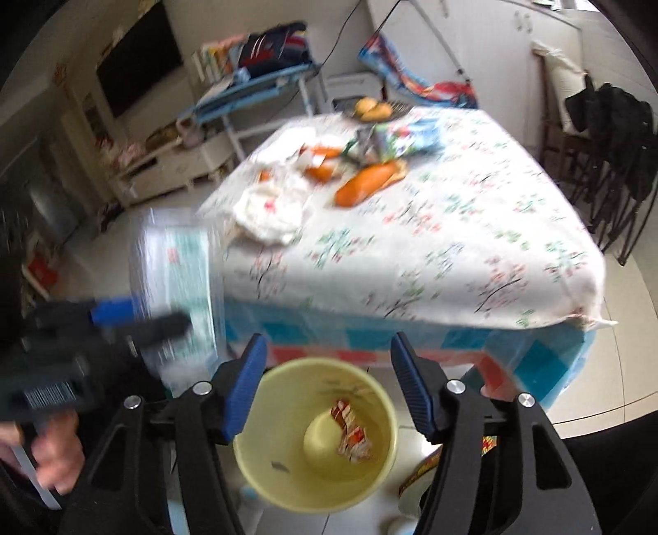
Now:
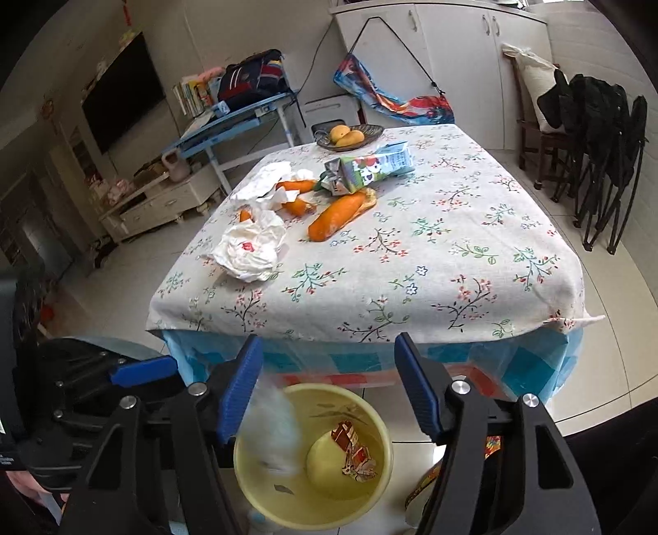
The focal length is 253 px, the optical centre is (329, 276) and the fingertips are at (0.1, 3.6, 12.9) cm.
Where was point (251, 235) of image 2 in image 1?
[274, 195]
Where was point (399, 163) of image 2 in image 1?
[432, 139]
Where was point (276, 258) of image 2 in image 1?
[300, 221]
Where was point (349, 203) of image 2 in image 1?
[379, 173]
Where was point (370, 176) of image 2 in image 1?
[402, 148]
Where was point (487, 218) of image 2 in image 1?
[518, 205]
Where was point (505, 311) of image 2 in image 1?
[532, 301]
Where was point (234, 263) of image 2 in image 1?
[254, 223]
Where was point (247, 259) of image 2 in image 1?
[269, 220]
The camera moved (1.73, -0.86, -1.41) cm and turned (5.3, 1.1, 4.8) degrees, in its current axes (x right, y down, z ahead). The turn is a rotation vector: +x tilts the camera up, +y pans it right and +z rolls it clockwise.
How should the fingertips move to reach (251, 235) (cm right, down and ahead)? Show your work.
In image 1: (274, 195)
Lens distortion: small
With the camera's turn undone = (274, 195) rotated by (-5.3, -1.1, -4.8) degrees = (265, 225)
Shift in x = 265 - 251 = 14 px
Pixels from centre = 265 - 329 = -64 px
Depth = (focal length * move right - pixels from centre * move ahead) / shift = (253 * 1.73 - (-64) * (-1.41)) / 14 = (437.69 - 90.24) / 14 = 347.45 / 14 = 24.8 cm
Right of the camera ≈ -8.0 cm
Down from the camera ≈ -4.2 cm
From the fingertips = (right, down, depth) - fingertips = (-8.0, -4.2, 24.8) - (0.1, 3.6, 12.9) = (-8.1, -7.8, 11.9) cm
Would the fingertips close on that exact spot? no
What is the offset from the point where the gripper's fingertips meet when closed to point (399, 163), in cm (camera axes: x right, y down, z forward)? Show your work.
In image 1: (432, 139)
Lens distortion: too large to triangulate
Depth ≈ 28.9 cm
Right of the camera ≈ 8.9 cm
Down from the camera ≈ -14.3 cm
From the fingertips = (right, down, depth) - fingertips = (8.9, -14.3, 28.9) - (0.1, 3.6, 12.9) = (8.8, -17.9, 16.0) cm
Would the fingertips close on that exact spot? no
